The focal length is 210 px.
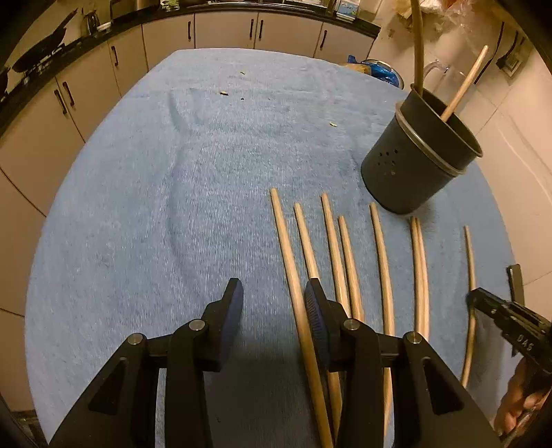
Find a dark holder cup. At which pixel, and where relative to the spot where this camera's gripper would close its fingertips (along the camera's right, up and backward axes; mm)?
(414, 169), offset (107, 81, -1)

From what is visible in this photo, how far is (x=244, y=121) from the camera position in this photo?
196 millimetres

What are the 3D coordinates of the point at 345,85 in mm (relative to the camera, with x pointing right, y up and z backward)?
(122, 250, -290)

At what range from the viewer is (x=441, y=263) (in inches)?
6.40

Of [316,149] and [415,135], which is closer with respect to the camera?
[415,135]

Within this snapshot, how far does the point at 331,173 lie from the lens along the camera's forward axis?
0.598ft

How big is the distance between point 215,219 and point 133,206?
0.07 meters

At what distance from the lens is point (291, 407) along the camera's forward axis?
0.10m

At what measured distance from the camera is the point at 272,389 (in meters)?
0.10

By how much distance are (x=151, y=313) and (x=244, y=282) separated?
0.213 ft

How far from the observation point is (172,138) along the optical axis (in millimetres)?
173

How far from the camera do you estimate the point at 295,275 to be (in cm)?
13.2

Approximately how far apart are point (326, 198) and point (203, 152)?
112 mm

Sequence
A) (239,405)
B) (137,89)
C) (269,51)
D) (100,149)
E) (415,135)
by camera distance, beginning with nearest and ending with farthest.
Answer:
1. (239,405)
2. (415,135)
3. (100,149)
4. (137,89)
5. (269,51)

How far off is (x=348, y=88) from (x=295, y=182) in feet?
0.85

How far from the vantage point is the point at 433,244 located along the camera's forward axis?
170mm

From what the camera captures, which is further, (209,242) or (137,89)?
(137,89)

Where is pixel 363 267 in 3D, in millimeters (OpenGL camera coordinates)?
(66, -28, -147)
